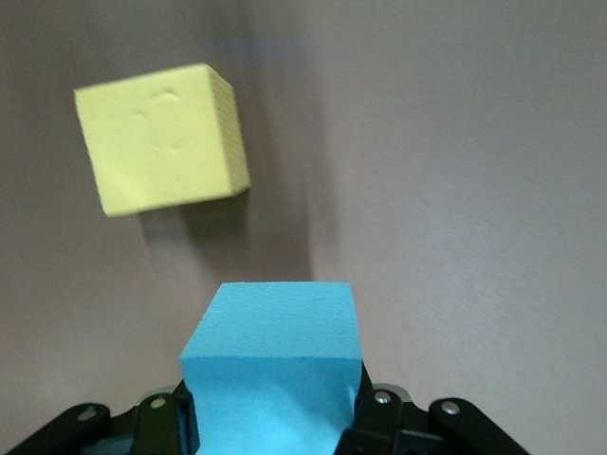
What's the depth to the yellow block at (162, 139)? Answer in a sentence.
The depth of the yellow block at (162, 139) is 16.2 cm.
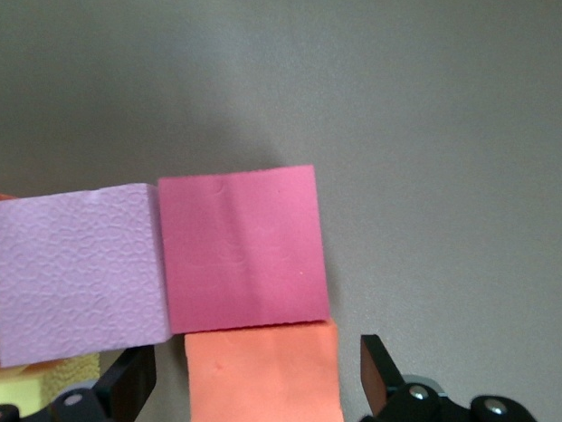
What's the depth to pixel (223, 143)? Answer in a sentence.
The depth of pixel (223, 143) is 19.2 cm.
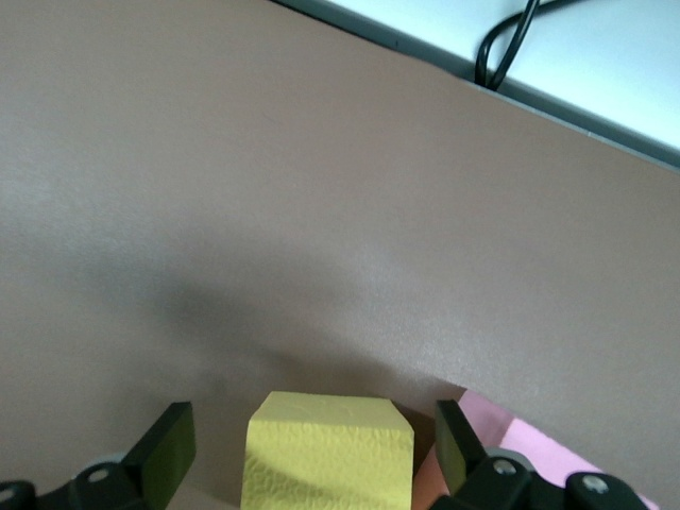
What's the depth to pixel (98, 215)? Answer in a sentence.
The depth of pixel (98, 215) is 21.9 cm.
